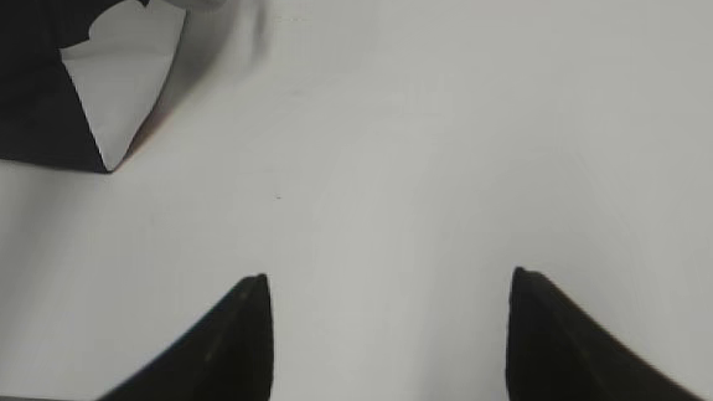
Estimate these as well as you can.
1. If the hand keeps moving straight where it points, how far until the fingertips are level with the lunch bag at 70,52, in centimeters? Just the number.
28
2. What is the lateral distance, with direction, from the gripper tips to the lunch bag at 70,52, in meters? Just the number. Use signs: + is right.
-0.19
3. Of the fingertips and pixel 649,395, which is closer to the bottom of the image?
pixel 649,395
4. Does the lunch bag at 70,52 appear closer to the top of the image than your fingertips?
yes
